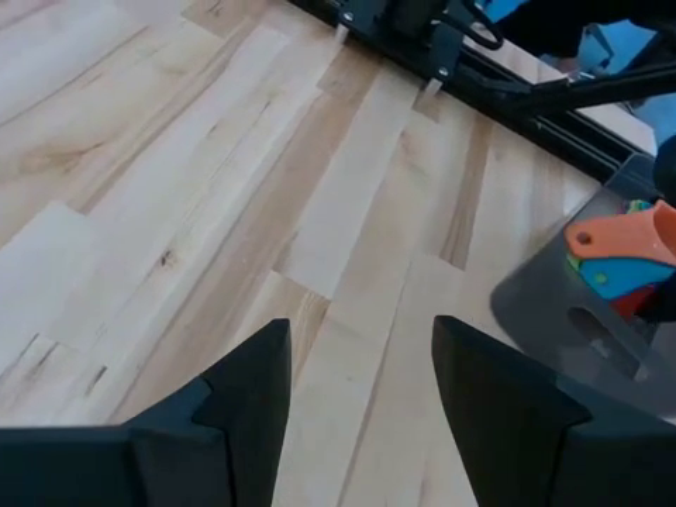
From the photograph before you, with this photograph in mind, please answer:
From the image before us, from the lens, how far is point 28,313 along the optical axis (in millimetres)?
223

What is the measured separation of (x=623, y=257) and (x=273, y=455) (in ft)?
0.974

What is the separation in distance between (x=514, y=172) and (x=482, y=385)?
1.354 ft

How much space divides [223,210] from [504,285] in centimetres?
21.6

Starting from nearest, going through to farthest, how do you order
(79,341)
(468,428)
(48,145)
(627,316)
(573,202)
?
(468,428), (79,341), (48,145), (627,316), (573,202)

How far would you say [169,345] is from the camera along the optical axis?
0.242 m

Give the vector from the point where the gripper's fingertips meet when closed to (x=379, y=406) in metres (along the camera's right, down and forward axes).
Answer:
(0.019, 0.070, 0.160)

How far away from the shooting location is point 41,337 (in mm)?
220

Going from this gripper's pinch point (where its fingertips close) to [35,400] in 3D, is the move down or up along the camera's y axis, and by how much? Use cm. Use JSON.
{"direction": "down", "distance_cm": 4.9}

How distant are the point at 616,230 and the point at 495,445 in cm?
28.7

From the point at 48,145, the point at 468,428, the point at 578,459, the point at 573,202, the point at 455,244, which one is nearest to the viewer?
the point at 578,459

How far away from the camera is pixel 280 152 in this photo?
34.8cm

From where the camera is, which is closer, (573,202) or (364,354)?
(364,354)

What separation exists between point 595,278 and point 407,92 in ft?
0.830

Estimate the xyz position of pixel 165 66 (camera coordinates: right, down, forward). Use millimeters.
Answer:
(-135, -146, 350)

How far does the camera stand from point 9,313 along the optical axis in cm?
22.0

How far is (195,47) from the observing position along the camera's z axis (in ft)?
1.229

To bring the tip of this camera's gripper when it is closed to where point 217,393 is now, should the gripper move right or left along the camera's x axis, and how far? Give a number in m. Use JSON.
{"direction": "left", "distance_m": 0.024}

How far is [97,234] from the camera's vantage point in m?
0.258

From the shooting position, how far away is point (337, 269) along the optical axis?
311 millimetres

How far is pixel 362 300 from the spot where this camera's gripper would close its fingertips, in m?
0.196

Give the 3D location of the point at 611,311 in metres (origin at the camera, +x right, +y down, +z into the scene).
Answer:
(0.168, 0.036, 0.284)

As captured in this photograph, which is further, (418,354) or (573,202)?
(573,202)

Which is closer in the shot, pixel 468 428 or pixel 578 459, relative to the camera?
pixel 578 459

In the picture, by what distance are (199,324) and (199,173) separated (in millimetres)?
110

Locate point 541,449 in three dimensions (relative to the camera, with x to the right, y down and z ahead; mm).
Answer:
(28, 27, 64)

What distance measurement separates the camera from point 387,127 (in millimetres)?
415
